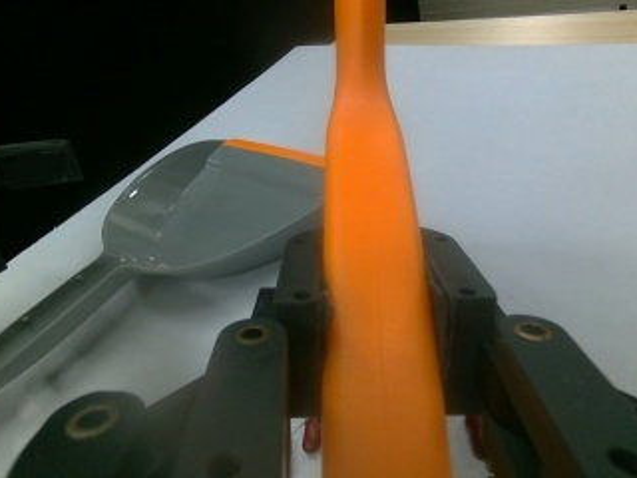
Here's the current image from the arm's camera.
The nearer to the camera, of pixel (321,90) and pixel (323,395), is pixel (323,395).
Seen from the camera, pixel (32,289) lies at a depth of 13.1 inches.
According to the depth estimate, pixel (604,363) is 6.0 inches from the camera.
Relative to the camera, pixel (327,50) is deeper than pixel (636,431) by 16.8 inches.
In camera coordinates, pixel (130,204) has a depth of 12.2 inches.
